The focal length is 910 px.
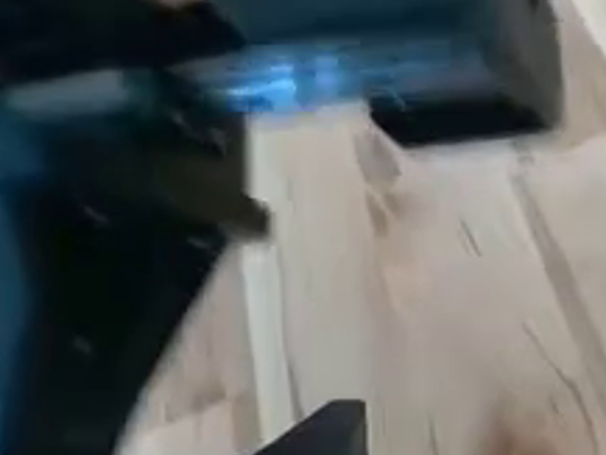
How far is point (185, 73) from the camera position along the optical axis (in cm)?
12.4

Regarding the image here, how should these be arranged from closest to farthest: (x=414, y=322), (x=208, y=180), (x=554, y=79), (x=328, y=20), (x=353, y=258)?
(x=328, y=20) → (x=554, y=79) → (x=208, y=180) → (x=414, y=322) → (x=353, y=258)

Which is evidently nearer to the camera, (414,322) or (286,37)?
(286,37)

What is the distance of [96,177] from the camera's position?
125 mm

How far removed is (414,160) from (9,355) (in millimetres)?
185

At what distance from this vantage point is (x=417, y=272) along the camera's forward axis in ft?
0.856

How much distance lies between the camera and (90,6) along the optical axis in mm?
134

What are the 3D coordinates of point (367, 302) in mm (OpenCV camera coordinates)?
(19, 22, 262)

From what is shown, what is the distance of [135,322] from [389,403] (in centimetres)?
10.7

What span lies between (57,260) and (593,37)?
0.220m

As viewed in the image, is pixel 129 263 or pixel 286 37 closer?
pixel 286 37

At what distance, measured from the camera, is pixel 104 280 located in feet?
0.457

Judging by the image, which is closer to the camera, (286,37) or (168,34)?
(286,37)

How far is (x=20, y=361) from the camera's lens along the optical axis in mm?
127

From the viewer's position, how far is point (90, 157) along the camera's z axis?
0.405ft

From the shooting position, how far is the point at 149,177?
12.9cm

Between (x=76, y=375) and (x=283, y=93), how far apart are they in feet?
0.166

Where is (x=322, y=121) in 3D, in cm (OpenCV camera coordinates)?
(0.8, -3.7, 32.5)

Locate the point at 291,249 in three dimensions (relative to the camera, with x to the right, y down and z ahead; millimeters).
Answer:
(-3, 7, 289)

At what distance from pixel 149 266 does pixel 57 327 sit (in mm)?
20

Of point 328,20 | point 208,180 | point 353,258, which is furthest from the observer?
point 353,258

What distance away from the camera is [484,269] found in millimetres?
251

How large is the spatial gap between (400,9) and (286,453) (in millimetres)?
46
